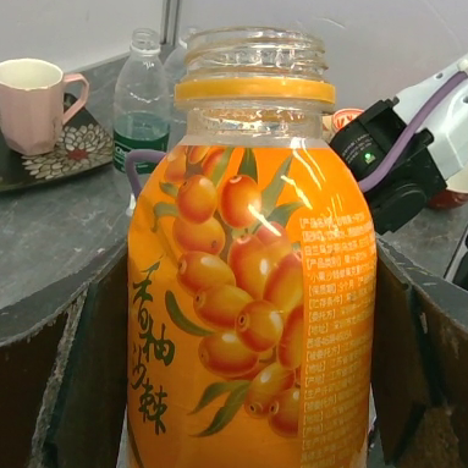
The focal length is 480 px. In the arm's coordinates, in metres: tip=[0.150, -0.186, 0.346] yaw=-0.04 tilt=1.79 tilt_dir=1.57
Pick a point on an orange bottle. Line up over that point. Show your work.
Orange bottle: pixel (253, 248)
Where the gripper would land: (253, 243)
Error right in the picture ≈ -0.006 m
Error up in the picture ≈ -0.038 m
Picture right, in the arm's axes = (cos(yaw), sin(yaw)) = (cos(-0.04), sin(-0.04)) = (0.999, -0.040)
Picture up, in the arm's axes = (-sin(yaw), cos(yaw)) = (0.040, 0.999)
Move = error right × picture right + error up × picture up = -0.006 × (0.999, -0.040) + (-0.038) × (0.040, 0.999) = (-0.008, -0.038) m
Goal = tip + move = (0.150, -0.186) + (-0.008, -0.038) = (0.142, -0.224) m
Length of the move = √((-0.008)² + (-0.038)²) = 0.039 m
Lined up already (within 0.02 m)? 0.039 ≥ 0.02, so no
